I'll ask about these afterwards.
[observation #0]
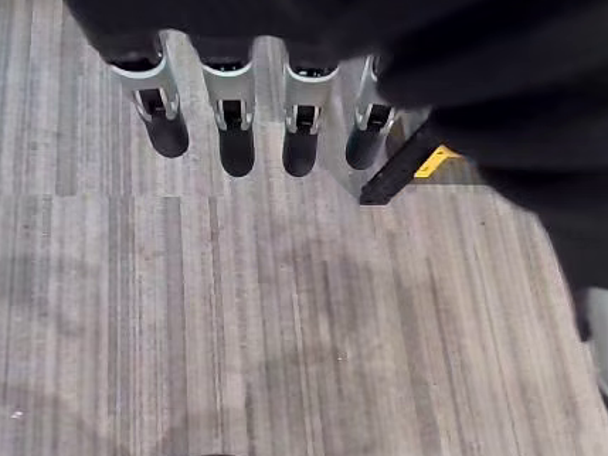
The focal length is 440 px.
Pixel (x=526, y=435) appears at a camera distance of 69 cm.
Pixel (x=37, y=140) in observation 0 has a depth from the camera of 61 cm.
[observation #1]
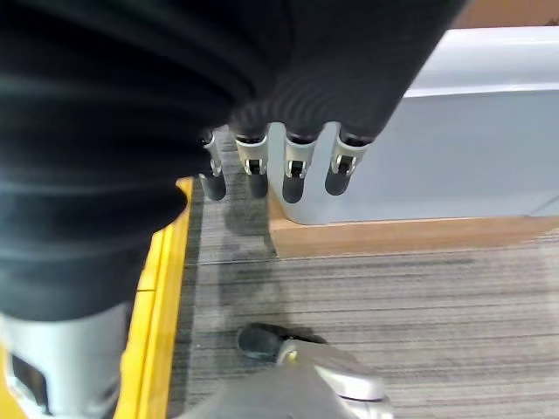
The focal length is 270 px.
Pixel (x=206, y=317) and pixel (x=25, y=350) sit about 56 cm from each other.
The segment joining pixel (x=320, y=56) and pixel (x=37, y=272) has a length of 8 cm.
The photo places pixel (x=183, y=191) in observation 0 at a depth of 65 cm.
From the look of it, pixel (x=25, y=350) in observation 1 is 7 cm from the camera.
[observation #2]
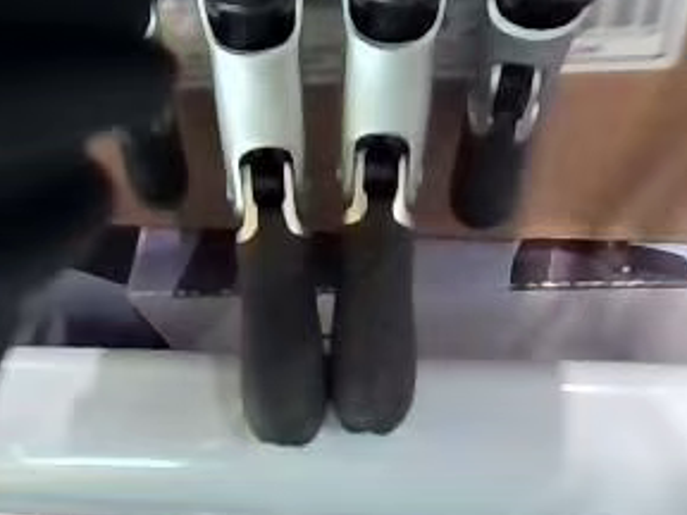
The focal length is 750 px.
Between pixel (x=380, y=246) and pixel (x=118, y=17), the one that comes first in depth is pixel (x=118, y=17).
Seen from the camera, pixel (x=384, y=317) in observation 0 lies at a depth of 68 cm.
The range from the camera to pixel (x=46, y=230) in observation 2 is 7 cm.
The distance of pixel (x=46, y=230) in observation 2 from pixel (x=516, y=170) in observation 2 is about 9 cm.
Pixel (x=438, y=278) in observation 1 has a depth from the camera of 59 cm.
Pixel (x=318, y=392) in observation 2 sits 12 cm from the camera.
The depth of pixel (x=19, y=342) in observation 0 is 52 cm.
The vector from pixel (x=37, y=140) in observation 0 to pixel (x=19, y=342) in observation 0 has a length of 28 cm.
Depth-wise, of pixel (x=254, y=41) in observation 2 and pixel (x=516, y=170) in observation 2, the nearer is pixel (x=254, y=41) in observation 2.
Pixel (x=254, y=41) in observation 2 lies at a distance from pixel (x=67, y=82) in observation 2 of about 5 cm.
